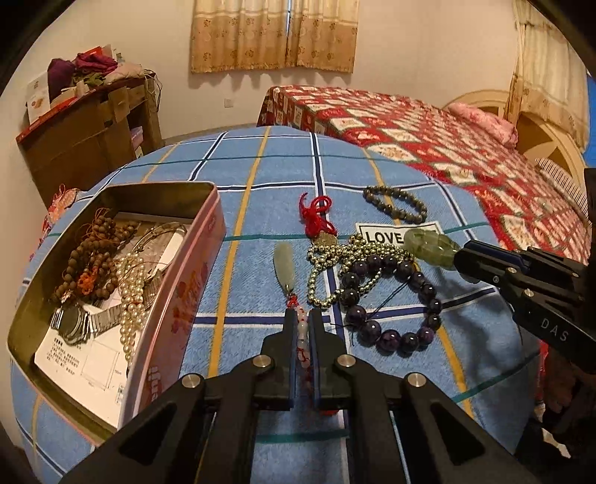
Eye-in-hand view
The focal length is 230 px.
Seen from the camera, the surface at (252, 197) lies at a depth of 23.1 cm.
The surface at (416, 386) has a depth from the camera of 6.1 cm.
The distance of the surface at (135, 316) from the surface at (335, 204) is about 20.5 cm.
